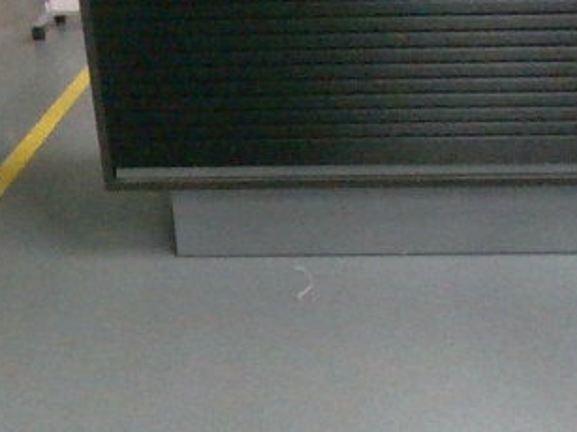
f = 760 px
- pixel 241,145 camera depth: 117.4 cm
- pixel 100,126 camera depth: 117.2 cm
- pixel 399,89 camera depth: 113.6 cm
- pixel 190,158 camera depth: 118.3 cm
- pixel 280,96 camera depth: 114.2 cm
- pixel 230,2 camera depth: 109.0 cm
